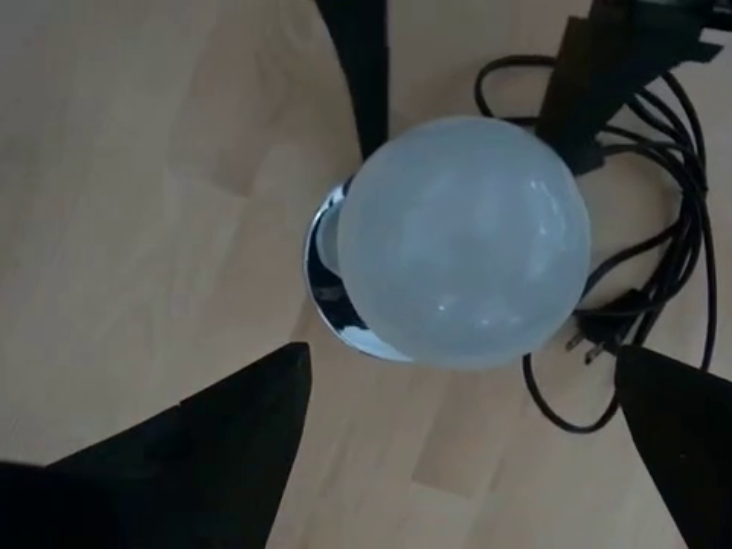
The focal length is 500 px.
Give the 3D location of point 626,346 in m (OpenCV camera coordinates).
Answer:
(0.056, 0.016, 0.102)

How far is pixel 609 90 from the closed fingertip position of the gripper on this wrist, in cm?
9.8

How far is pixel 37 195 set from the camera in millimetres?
236

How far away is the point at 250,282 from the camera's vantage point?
0.25 m

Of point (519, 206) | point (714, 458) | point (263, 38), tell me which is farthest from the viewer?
point (263, 38)

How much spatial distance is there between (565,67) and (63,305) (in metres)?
0.23

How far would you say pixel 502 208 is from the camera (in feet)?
0.37

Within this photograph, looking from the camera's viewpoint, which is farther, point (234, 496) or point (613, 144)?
point (613, 144)

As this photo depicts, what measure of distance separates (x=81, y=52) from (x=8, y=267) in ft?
0.33

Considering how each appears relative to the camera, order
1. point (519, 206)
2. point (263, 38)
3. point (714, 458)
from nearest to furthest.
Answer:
point (714, 458), point (519, 206), point (263, 38)

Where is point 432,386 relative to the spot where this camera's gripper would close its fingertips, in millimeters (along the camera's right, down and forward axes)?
(13, 39, 150)

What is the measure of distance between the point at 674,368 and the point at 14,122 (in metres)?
0.27

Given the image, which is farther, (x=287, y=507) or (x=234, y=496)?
(x=287, y=507)

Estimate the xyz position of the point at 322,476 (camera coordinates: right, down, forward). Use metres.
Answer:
(-0.022, 0.103, 0.256)

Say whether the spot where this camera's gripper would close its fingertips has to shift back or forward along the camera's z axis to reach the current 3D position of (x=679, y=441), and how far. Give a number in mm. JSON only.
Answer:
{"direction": "back", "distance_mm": 28}

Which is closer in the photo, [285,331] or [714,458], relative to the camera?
[714,458]

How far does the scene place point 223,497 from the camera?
0.07 meters

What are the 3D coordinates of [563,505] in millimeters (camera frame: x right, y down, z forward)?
(112, 131, 268)

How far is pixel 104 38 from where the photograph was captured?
0.765 feet

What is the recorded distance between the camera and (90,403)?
0.800 feet

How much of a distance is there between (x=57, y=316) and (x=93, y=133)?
0.09 meters

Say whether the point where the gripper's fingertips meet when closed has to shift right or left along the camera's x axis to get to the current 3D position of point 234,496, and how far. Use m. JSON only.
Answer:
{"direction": "left", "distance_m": 0.041}

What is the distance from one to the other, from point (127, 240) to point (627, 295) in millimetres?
257

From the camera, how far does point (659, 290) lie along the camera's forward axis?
10.23 inches

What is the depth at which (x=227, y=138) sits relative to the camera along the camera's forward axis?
0.789 ft

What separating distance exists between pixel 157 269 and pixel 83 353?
51 mm

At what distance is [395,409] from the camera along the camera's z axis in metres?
0.26
